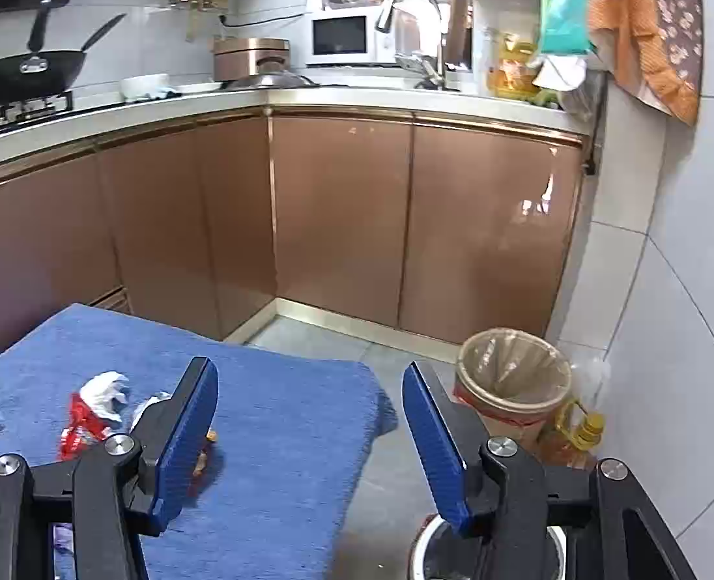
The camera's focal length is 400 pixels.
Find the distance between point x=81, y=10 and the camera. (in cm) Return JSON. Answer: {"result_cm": 84.4}
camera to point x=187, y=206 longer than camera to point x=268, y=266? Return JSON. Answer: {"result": false}
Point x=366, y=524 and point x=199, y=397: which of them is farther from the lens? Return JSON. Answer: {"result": "point x=366, y=524"}
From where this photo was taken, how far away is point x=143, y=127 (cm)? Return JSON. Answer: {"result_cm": 71.7}
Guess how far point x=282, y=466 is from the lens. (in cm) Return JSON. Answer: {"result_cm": 38.9}
